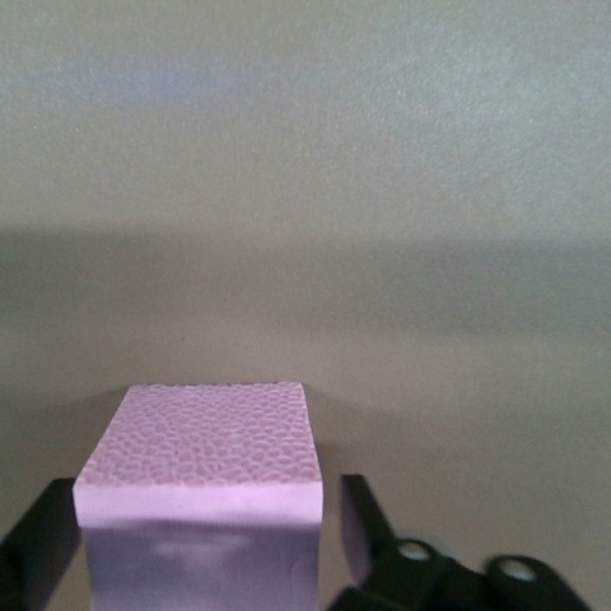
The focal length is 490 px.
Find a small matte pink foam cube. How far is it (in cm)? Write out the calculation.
Pixel: (199, 486)
Opposite edges: (74, 497), (321, 497)
Apparent size = 321 - 74 = 247 px
True size ≈ 5.9 cm
Distance from the camera = focal length × true size / apparent size = 490 × 5.9 / 247 = 11.7 cm
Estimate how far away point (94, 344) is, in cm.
16.9
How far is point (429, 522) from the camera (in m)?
0.18
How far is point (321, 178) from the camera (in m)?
0.15
